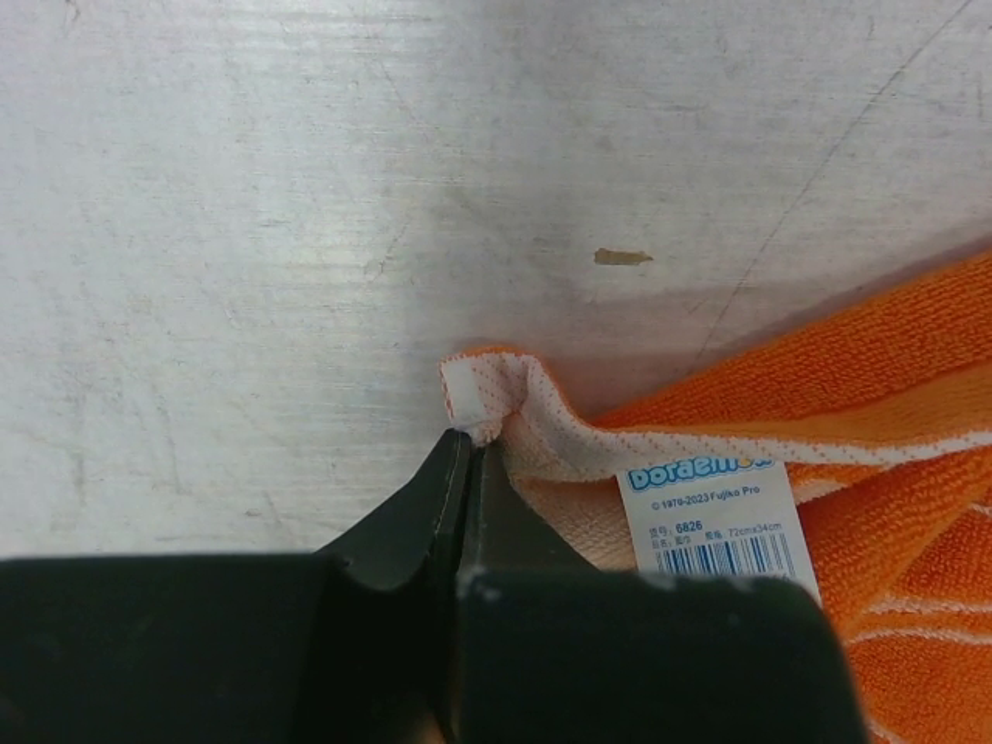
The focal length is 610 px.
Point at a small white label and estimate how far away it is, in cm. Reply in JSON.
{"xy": [704, 515], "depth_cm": 12.9}
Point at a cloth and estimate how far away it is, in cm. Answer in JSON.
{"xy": [873, 399], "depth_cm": 13.3}
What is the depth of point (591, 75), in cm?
11.5
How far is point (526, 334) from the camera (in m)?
0.143
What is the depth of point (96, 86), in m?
0.117
